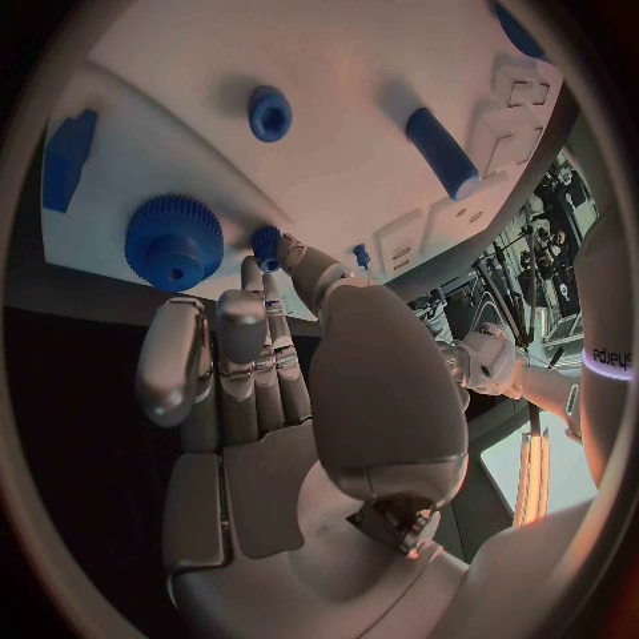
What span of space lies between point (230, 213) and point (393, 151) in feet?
0.32

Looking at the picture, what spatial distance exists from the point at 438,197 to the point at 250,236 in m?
0.17

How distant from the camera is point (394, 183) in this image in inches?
3.99

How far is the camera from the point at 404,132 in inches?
2.62

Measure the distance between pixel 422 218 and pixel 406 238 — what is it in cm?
2.6

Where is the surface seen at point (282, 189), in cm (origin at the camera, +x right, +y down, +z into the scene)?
(-1.7, -5.2, 8.1)

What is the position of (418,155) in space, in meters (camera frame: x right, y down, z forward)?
(0.063, -0.080, 0.081)

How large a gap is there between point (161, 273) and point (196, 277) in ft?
0.07

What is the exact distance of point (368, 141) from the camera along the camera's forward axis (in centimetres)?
7.0

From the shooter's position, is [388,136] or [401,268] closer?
[388,136]

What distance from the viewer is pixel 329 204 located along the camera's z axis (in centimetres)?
10.7

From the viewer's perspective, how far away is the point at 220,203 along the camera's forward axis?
3.26 inches

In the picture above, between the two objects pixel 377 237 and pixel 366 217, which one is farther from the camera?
pixel 377 237

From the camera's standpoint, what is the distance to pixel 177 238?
7.2 cm

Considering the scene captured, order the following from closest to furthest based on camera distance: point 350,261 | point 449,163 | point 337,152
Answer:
1. point 449,163
2. point 337,152
3. point 350,261

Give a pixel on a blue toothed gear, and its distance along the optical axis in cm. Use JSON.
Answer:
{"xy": [173, 240], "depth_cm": 7.1}

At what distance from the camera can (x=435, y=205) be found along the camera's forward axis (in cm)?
14.4

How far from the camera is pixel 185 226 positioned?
0.07m
